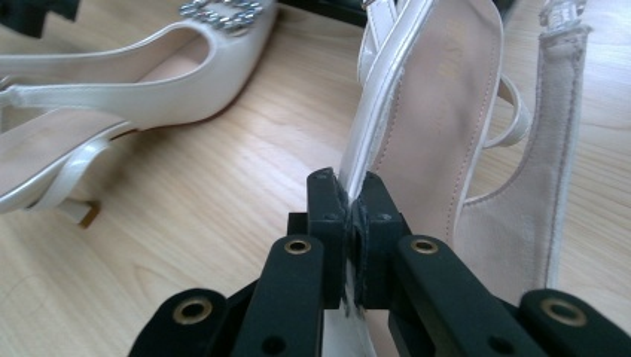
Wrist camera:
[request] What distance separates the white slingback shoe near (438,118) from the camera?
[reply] Estimated at 0.131m.
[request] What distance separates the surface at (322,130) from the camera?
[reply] Estimated at 0.215m.
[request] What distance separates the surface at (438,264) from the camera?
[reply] Estimated at 0.063m.
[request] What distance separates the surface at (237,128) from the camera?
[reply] Estimated at 0.229m.
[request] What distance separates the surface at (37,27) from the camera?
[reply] Estimated at 0.217m.
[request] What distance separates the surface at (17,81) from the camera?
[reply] Estimated at 0.180m.
